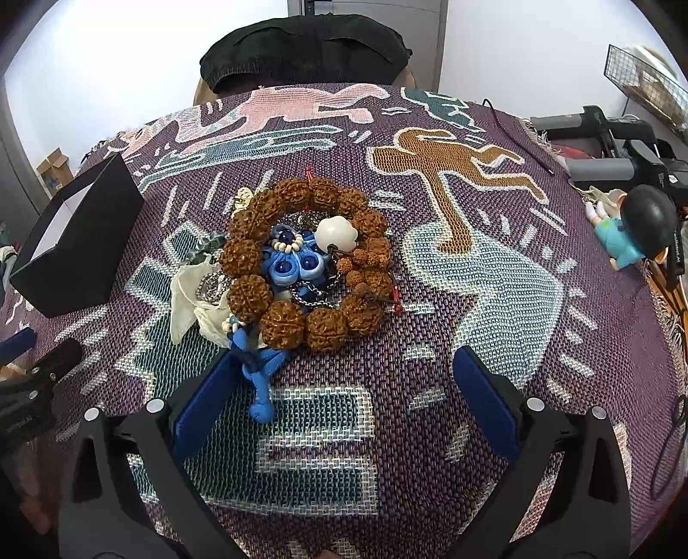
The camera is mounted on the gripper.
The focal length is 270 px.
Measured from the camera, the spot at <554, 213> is 17.9 centimeters away.
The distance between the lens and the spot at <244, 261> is 10.3 centimeters.
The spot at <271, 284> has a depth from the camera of 11.2 centimeters.
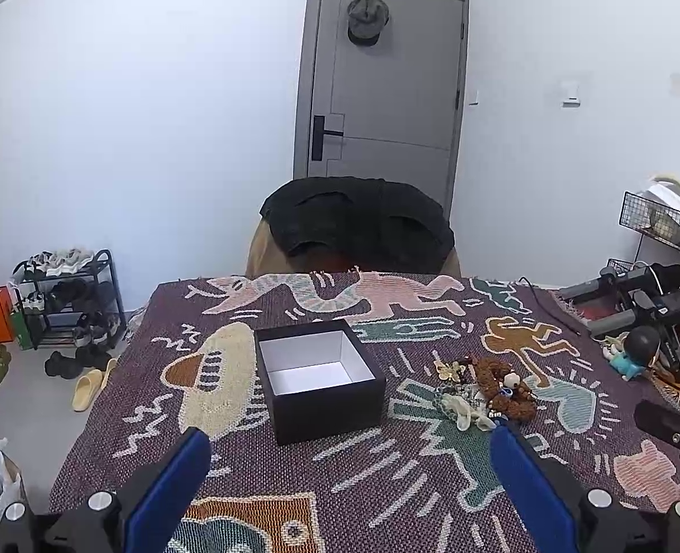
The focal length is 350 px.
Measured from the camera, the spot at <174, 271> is 179.9 centimeters away.
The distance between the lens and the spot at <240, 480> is 25.0 centimeters.
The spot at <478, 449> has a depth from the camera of 29.3 centimeters.
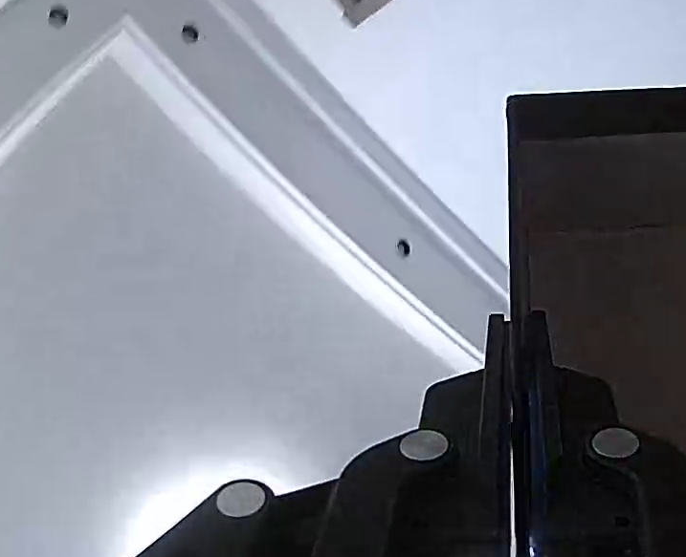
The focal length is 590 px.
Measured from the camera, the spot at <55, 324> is 155.6 centimeters away.
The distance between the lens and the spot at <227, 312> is 189.3 centimeters.
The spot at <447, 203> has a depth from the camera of 241.3 centimeters.
